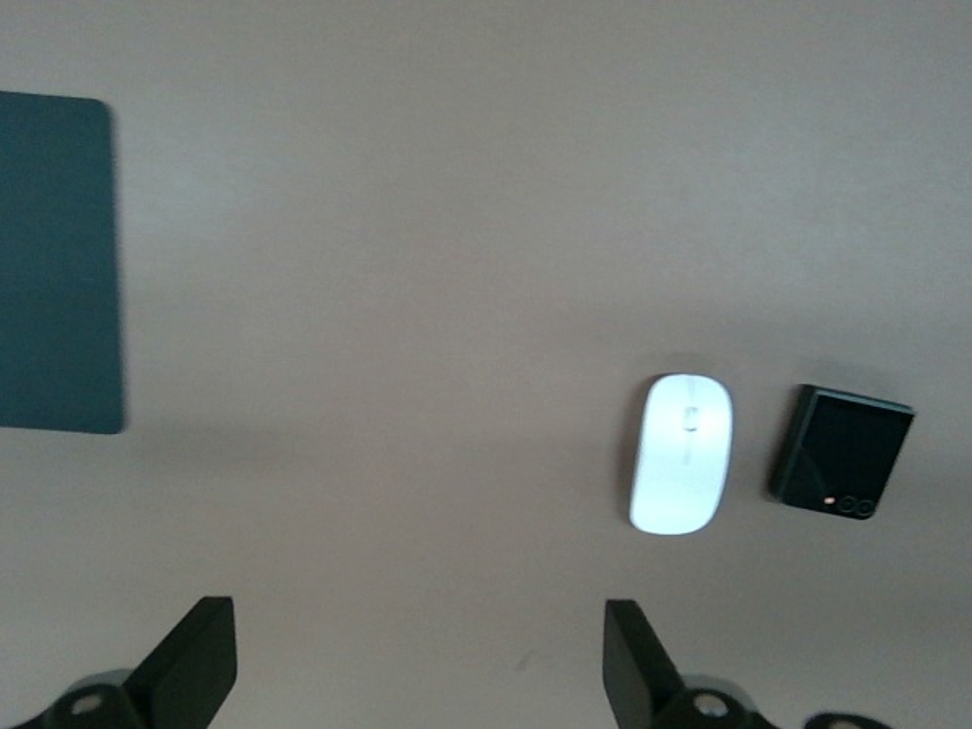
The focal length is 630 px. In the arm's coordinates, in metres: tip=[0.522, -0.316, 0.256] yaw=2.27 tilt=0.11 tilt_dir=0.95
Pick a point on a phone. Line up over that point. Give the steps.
Phone: at (844, 449)
Where the gripper would land: (432, 412)
Offset right in the image ≈ 0.275 m
Offset up in the image ≈ -0.029 m
Image right, in the arm's axes = (cos(yaw), sin(yaw)) = (cos(2.27), sin(2.27)) = (-0.644, 0.765)
Image up, in the arm's axes = (-sin(yaw), cos(yaw)) = (-0.765, -0.644)
Move = offset right · image right + offset up · image up = 0.275 · (-0.644, 0.765) + (-0.029) · (-0.765, -0.644) = (-0.155, 0.229) m
Goal = tip + move = (0.522, -0.316) + (-0.155, 0.229) = (0.367, -0.087) m
Distance to move = √((-0.155)² + 0.229²) = 0.277 m
Lined up before the move (within 0.02 m)? 0.277 ≥ 0.02, so no
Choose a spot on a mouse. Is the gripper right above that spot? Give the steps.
Mouse: at (681, 452)
Where the gripper would land: (432, 412)
Offset right in the image ≈ 0.160 m
Offset up in the image ≈ -0.025 m
Image right, in the arm's axes = (cos(yaw), sin(yaw)) = (cos(2.27), sin(2.27)) = (-0.644, 0.765)
Image up, in the arm's axes = (-sin(yaw), cos(yaw)) = (-0.765, -0.644)
Move = offset right · image right + offset up · image up = 0.160 · (-0.644, 0.765) + (-0.025) · (-0.765, -0.644) = (-0.084, 0.139) m
Goal = tip + move = (0.522, -0.316) + (-0.084, 0.139) = (0.438, -0.177) m
Distance to move = √((-0.084)² + 0.139²) = 0.162 m
Lined up (within 0.02 m)? 0.162 ≥ 0.02, so no
